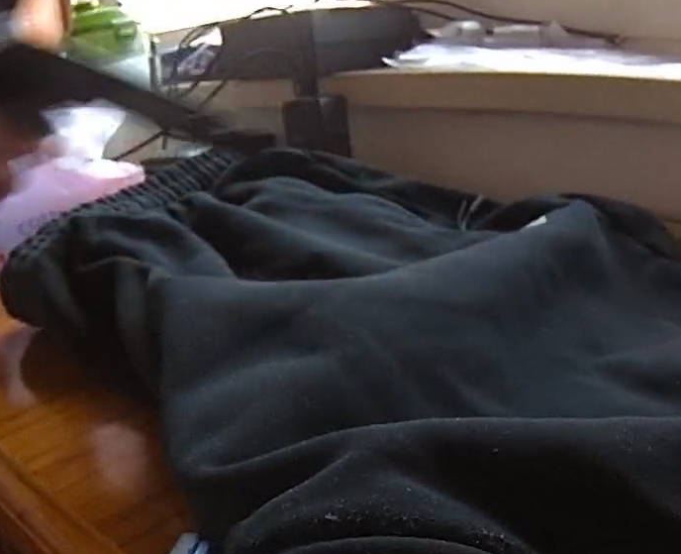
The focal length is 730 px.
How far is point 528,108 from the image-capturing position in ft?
1.722

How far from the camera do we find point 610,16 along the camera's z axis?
0.580m

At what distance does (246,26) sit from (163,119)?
0.381 meters

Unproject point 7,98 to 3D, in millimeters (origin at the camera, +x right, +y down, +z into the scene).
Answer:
(-147, -85, 308)

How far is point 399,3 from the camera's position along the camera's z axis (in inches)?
26.26

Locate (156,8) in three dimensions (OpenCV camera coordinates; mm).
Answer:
(-272, -424, 1083)

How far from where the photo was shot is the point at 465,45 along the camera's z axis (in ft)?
2.069

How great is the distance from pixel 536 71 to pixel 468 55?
107mm

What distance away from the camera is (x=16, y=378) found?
402 mm

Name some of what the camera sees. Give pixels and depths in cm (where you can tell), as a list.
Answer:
- black Nike garment (557, 387)
- dark box (312, 32): 60.4 cm
- windowsill (656, 86): 45.1 cm
- wooden desk (23, 406): 36.5 cm
- green-lidded cup (103, 27): 70.4 cm

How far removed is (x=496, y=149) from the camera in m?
0.576

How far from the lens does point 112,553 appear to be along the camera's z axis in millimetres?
250

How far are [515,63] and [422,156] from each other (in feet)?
0.371

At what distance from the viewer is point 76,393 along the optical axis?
1.224ft

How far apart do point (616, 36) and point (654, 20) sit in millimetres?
40
